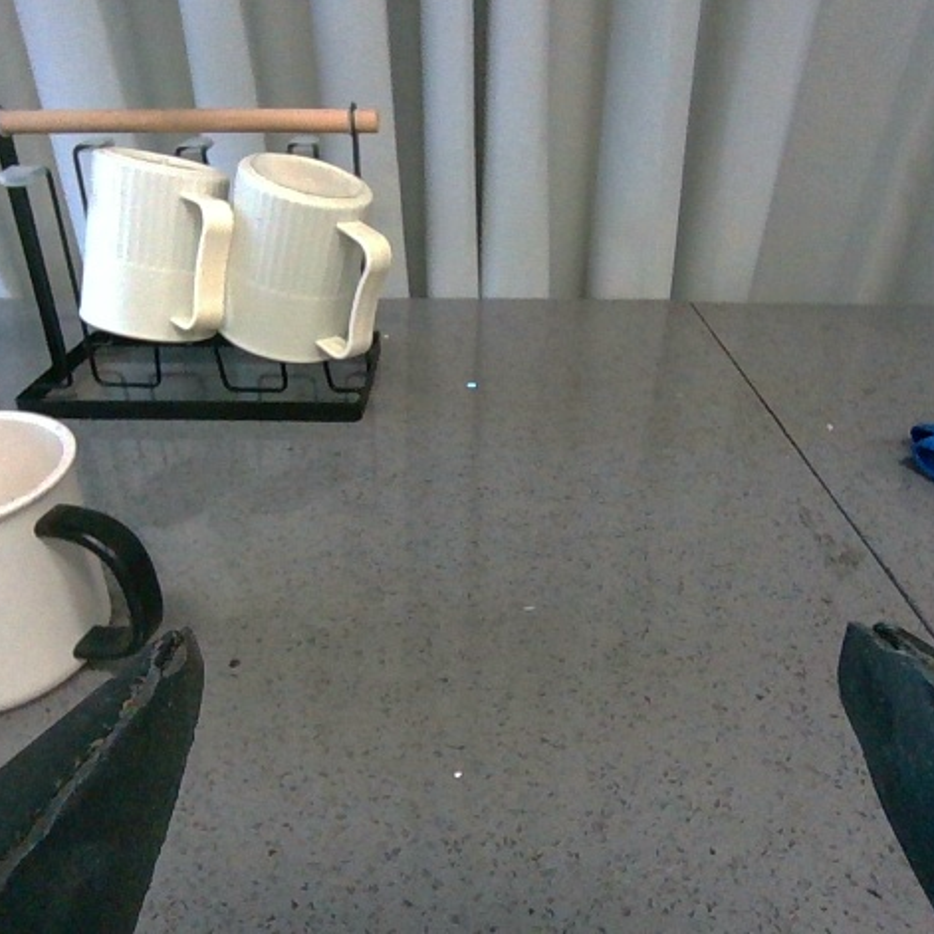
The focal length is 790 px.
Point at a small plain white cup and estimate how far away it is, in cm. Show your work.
Position in the image: (161, 221)
Edges: (148, 339), (164, 155)
Size in pixels = √((164 - 148)² + (339 - 155)²) = 185 px
Physical size ≈ 10.4 cm
Depth = focal length · physical size / size in pixels = 790 · 10.4 / 185 = 44.4 cm
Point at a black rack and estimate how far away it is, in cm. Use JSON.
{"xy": [215, 379], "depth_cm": 57.2}
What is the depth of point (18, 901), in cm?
6.4
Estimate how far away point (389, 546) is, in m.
0.39
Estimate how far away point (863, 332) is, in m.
0.64
